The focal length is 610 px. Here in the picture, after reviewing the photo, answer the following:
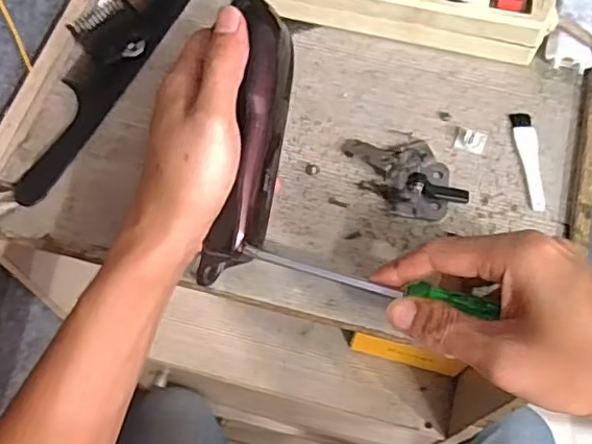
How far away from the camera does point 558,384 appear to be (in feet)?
0.831

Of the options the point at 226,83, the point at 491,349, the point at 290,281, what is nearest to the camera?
the point at 491,349

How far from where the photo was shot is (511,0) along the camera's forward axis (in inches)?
17.33

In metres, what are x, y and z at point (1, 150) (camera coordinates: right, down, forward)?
(-0.196, -0.046, 0.422)

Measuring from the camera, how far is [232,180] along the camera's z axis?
13.62 inches

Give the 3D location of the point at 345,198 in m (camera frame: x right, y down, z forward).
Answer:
(0.034, -0.015, 0.413)

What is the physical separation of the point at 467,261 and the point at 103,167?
10.22 inches

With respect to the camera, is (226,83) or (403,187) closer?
(226,83)

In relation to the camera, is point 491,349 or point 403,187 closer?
point 491,349

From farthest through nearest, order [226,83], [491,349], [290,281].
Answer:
[290,281] > [226,83] > [491,349]

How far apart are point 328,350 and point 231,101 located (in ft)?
1.203

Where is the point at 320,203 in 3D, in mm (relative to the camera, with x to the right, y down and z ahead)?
(17, -11, 411)

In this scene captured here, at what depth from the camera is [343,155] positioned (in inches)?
16.79

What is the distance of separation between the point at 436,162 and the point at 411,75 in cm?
7.6

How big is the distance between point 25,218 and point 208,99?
161 mm

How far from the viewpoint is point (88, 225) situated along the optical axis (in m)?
0.406

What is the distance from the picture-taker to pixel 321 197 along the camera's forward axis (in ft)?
1.355

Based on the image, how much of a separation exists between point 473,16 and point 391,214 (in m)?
0.153

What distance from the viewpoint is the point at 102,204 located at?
0.414 meters

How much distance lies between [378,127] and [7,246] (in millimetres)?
277

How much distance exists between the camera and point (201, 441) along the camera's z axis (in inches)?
28.64

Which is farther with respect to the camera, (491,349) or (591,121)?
(591,121)

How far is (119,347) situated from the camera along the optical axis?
34.1cm
